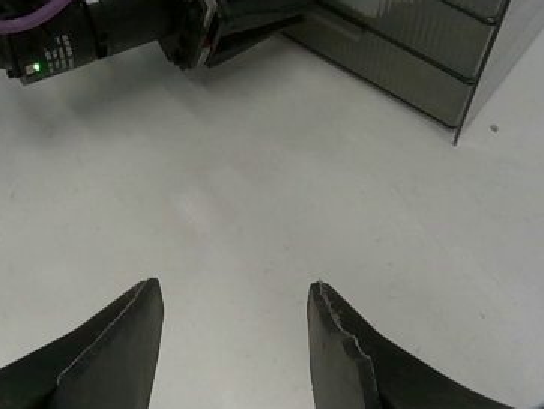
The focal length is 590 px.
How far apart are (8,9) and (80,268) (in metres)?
0.17

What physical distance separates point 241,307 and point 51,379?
29.5 cm

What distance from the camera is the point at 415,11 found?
1.235 ft

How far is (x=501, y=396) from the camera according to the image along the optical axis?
1.117 feet

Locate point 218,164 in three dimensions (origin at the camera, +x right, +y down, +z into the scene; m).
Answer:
(-0.039, -0.029, 0.431)

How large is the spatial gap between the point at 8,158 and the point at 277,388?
0.27 m

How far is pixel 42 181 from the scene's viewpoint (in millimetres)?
432

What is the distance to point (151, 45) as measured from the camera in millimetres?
496

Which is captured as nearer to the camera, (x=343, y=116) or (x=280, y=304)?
(x=280, y=304)

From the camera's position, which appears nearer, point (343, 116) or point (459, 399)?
point (459, 399)

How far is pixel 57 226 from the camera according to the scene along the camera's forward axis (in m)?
0.41

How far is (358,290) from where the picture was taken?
1.238 ft

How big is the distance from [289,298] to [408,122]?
0.540 feet

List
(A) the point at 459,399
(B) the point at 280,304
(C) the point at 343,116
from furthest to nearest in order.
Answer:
(C) the point at 343,116
(B) the point at 280,304
(A) the point at 459,399

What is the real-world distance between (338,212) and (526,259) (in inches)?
4.94

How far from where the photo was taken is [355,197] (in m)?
0.41

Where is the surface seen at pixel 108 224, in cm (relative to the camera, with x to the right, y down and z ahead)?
(-11.5, 1.4, 41.0)

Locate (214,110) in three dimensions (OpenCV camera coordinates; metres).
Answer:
(-0.045, -0.072, 0.457)

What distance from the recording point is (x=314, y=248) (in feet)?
1.29

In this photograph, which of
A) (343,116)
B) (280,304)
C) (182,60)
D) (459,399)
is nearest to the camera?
(459,399)

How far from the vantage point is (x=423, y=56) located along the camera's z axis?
40.1cm

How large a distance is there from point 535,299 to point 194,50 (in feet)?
0.89
